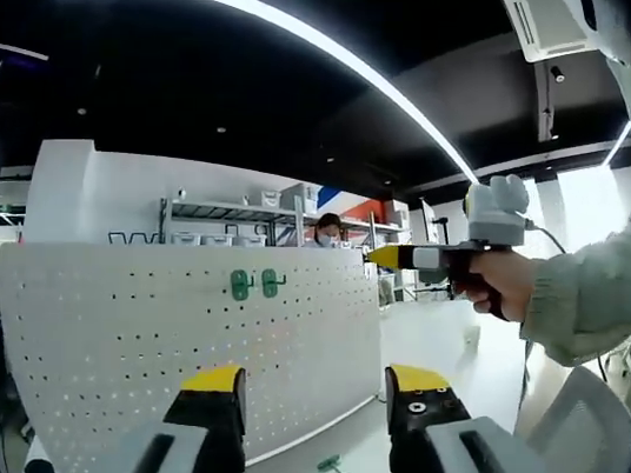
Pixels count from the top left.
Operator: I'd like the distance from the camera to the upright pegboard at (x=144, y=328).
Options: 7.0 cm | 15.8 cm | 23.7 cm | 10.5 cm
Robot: 23.7 cm
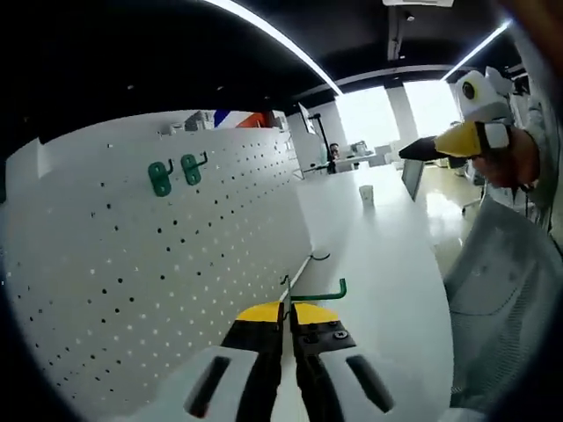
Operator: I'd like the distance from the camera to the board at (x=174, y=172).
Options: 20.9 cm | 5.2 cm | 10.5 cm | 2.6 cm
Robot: 20.9 cm
